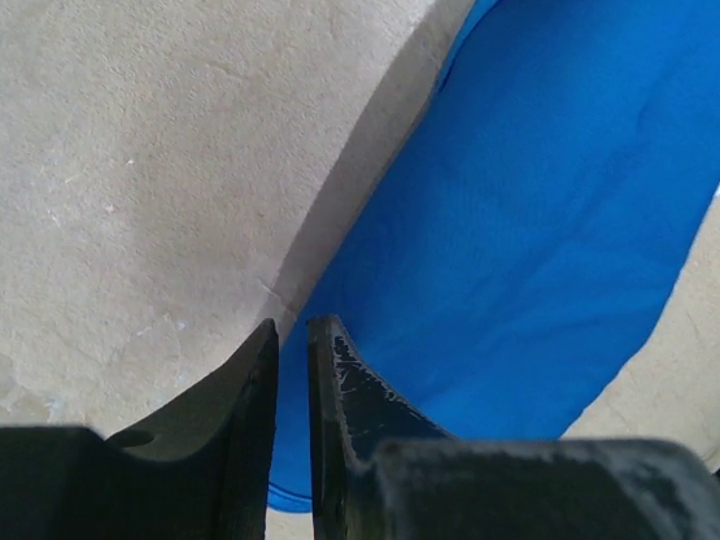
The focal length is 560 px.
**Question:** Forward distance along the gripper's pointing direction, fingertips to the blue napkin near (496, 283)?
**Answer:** I'd say 1.2 centimeters.

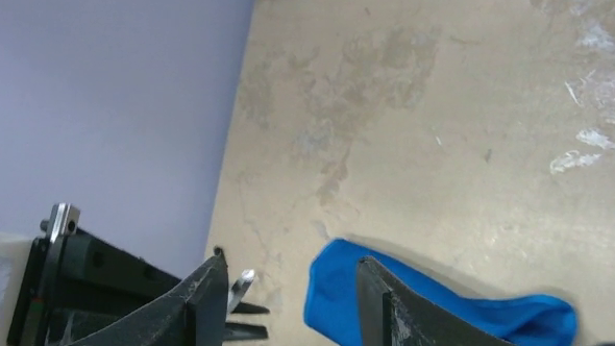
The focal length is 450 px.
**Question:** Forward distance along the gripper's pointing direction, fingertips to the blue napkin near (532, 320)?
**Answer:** I'd say 5.8 centimeters.

